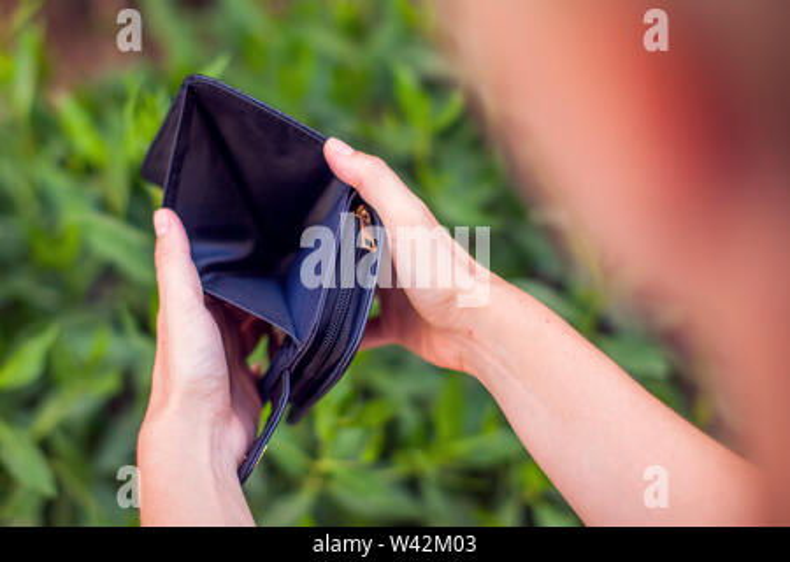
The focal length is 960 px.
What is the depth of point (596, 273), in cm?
52.7
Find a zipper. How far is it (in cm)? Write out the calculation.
Location: (336, 313)
Endpoints: (304, 394), (369, 213)
Apparent size = √((369 - 304)² + (394 - 213)²) = 192 px
Actual size ≈ 7.4 cm
Depth = focal length · actual size / apparent size = 960 · 7.4 / 192 = 37.0 cm
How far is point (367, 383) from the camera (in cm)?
52.8
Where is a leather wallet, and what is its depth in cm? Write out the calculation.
Location: (265, 234)
Endpoints: (202, 76), (332, 381)
Apparent size = √((332 - 202)² + (381 - 76)²) = 332 px
Actual size ≈ 13.5 cm
Depth = focal length · actual size / apparent size = 960 · 13.5 / 332 = 39.0 cm
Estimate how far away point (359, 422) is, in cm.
46.0
